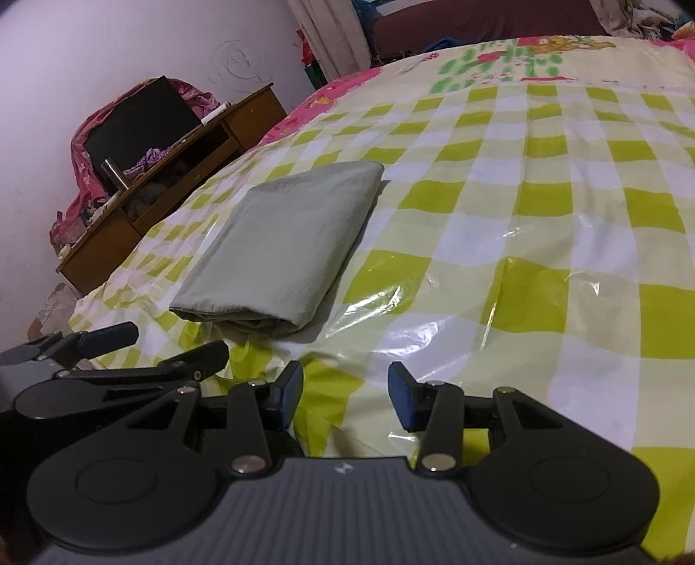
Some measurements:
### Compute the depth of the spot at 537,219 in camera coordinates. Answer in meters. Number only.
0.215

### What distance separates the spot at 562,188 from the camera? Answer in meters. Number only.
0.224

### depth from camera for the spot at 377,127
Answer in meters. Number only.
0.514

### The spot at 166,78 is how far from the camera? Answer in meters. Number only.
1.316

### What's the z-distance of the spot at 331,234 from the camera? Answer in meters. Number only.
0.277

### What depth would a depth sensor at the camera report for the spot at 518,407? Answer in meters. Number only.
0.075

